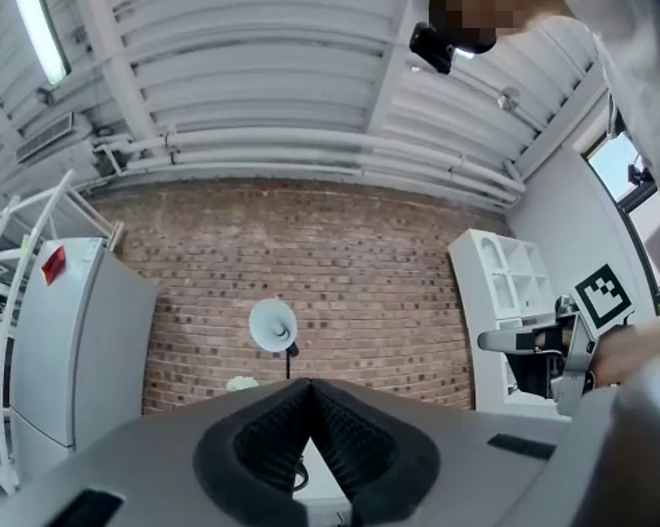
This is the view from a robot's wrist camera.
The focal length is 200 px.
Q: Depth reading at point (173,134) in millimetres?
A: 1079
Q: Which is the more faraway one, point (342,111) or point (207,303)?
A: point (342,111)
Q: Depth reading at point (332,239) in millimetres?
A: 1437
